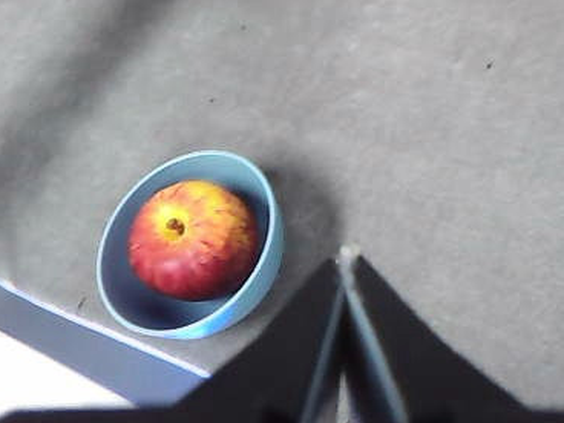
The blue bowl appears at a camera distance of 42.4 cm.
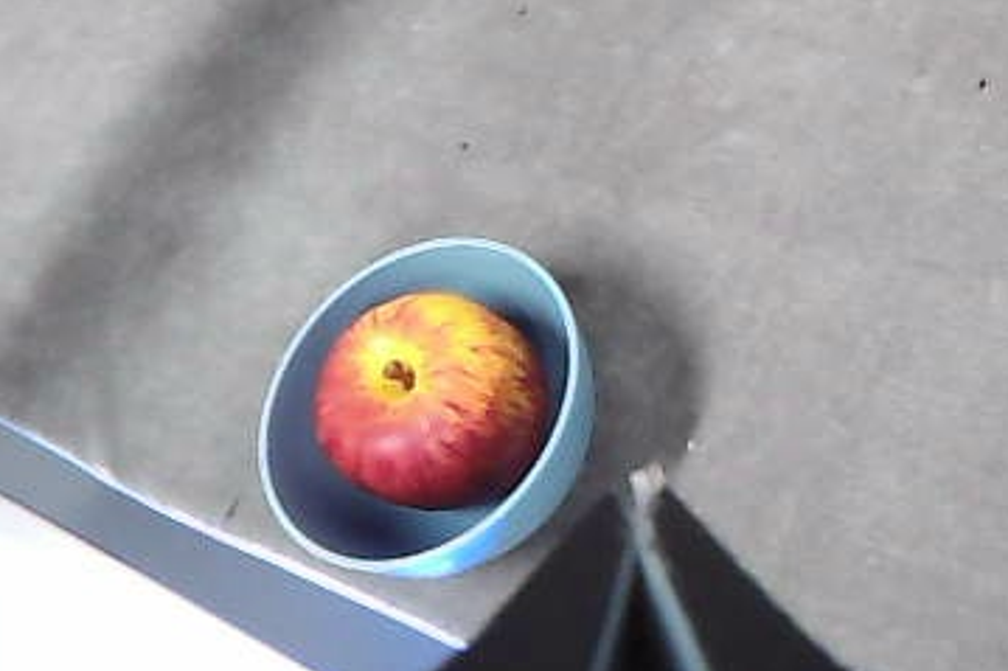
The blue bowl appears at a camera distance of 43.2 cm.
